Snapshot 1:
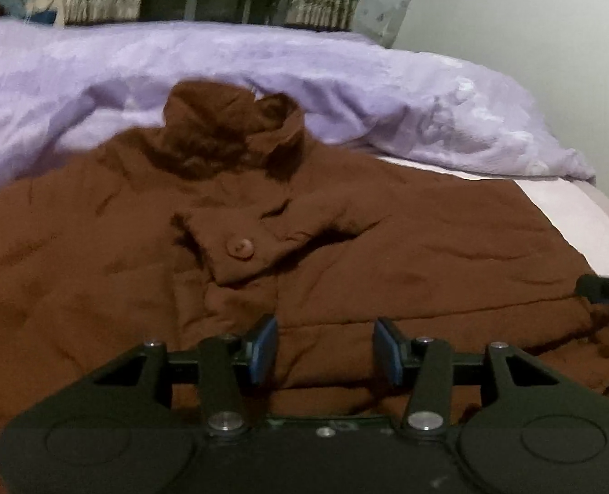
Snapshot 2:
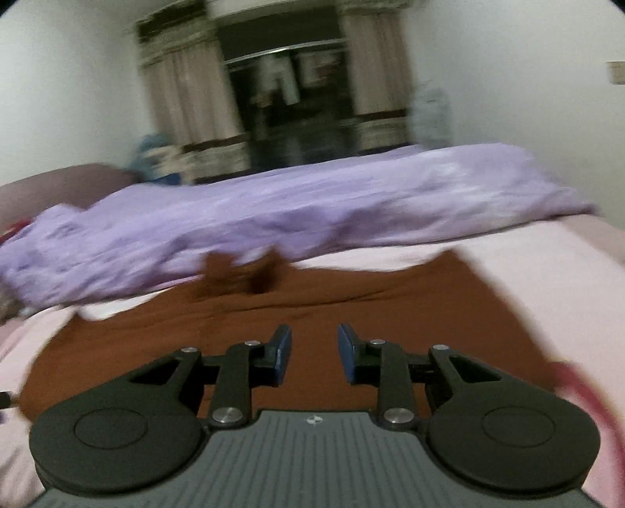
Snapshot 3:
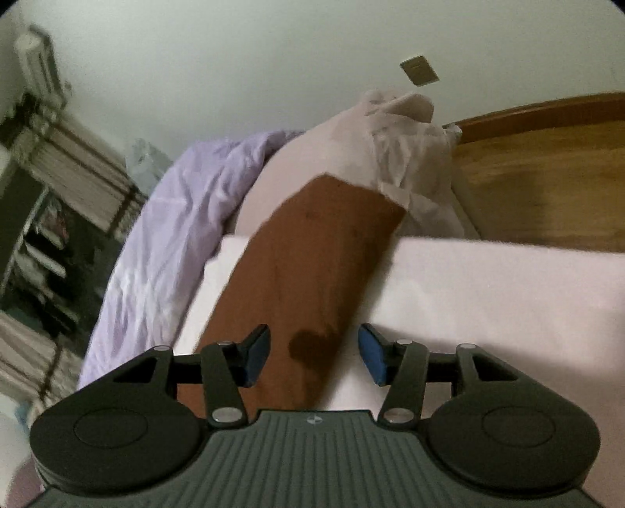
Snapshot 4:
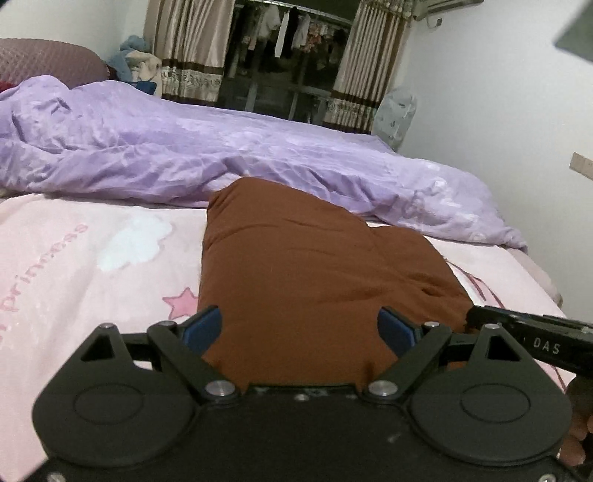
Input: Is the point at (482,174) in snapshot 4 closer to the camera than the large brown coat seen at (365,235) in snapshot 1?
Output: No.
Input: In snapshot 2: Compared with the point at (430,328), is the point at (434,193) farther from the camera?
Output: Yes.
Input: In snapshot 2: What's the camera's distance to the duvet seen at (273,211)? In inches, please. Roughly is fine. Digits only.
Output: 24
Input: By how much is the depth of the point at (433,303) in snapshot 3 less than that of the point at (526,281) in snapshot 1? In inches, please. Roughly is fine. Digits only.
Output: 4
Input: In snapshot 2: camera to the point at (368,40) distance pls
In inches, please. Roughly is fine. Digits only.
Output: 81
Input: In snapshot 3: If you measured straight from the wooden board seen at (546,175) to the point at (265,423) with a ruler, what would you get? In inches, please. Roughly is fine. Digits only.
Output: 37
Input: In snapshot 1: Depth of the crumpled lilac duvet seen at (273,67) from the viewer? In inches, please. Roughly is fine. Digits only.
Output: 17
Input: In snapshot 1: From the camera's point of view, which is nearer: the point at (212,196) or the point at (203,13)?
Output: point at (212,196)
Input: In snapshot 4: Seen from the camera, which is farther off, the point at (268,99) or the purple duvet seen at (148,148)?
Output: point at (268,99)
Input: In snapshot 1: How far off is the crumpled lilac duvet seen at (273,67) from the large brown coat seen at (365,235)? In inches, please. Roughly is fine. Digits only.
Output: 13
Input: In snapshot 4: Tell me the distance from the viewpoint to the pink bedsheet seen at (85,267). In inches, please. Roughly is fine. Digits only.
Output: 11
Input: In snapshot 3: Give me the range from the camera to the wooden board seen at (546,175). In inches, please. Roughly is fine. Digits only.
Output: 25
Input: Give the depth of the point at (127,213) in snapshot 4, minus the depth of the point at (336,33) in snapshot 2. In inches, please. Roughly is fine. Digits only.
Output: -80
